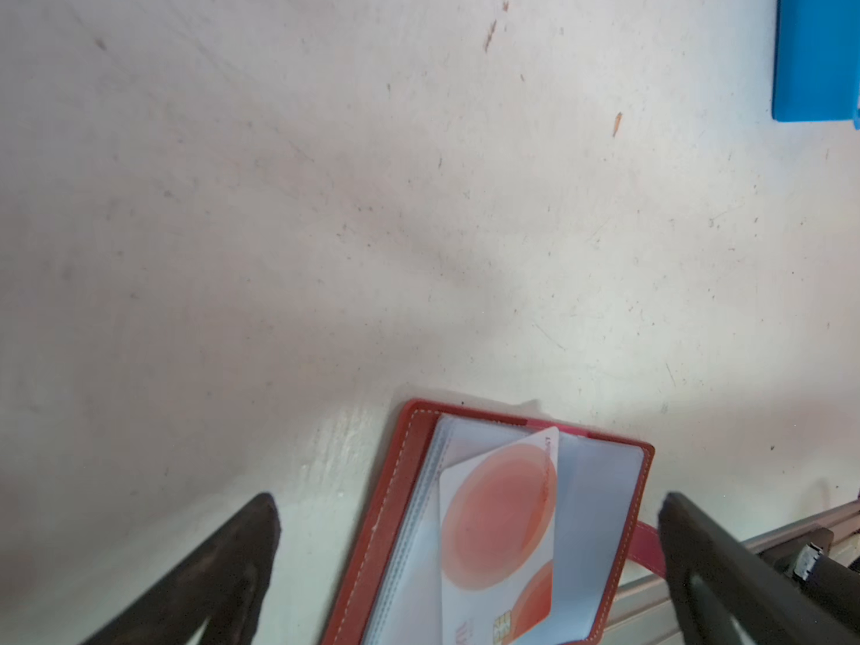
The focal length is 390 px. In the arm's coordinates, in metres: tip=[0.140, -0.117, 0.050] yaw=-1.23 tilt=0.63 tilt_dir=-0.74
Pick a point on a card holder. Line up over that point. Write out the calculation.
Card holder: at (409, 498)
Going straight down, the gripper lands at: (402, 449)
Error right in the picture ≈ 0.001 m
Error up in the picture ≈ -0.015 m
Picture right, in the arm's axes = (cos(yaw), sin(yaw)) = (cos(-1.23), sin(-1.23)) = (0.334, -0.942)
Picture up, in the arm's axes = (-sin(yaw), cos(yaw)) = (0.942, 0.334)
Move = error right × picture right + error up × picture up = 0.001 × (0.334, -0.942) + (-0.015) × (0.942, 0.334) = (-0.014, -0.006) m
Goal = tip + move = (0.140, -0.117) + (-0.014, -0.006) = (0.126, -0.123) m
Length of the move = √((-0.014)² + (-0.006)²) = 0.015 m
Lined up already (within 0.02 m)? 0.015 < 0.02, so yes
